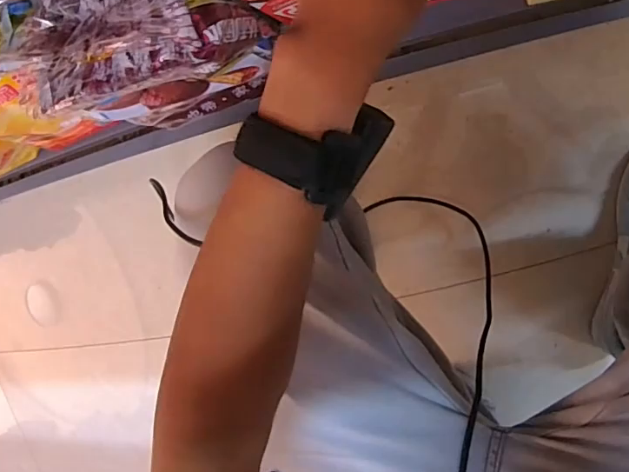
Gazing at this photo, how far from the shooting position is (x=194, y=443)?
0.863ft

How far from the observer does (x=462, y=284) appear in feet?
2.085

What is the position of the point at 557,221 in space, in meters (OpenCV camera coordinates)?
(0.287, -0.012, 0.592)

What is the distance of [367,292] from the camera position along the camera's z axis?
1.361ft

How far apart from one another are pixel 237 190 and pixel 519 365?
0.513m

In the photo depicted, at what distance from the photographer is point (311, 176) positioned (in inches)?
9.78

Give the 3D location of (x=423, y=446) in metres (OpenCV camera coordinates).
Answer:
(0.071, 0.147, 0.346)

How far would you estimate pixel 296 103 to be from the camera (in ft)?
0.807

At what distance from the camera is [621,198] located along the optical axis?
555 millimetres

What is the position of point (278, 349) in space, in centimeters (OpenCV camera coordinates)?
(-2.0, 6.1, 28.2)

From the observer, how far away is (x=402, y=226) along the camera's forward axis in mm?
651

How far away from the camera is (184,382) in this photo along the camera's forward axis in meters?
0.263

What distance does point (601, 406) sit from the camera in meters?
0.298
